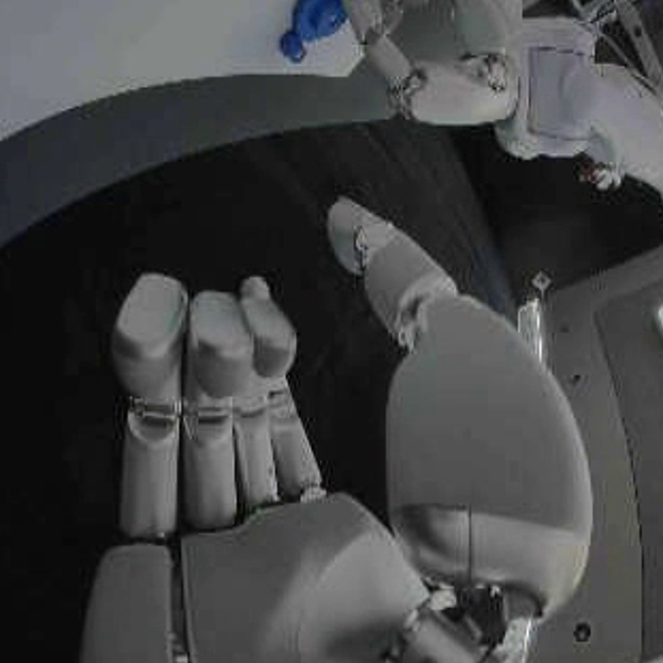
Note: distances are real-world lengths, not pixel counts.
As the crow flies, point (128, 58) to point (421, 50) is 47.8 centimeters.
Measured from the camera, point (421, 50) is 40.1 centimeters away.
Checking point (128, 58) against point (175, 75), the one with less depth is point (128, 58).
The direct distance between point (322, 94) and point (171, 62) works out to 27.4 centimeters.
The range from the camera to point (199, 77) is 18.9 centimeters.
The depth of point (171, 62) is 15.2 centimeters.
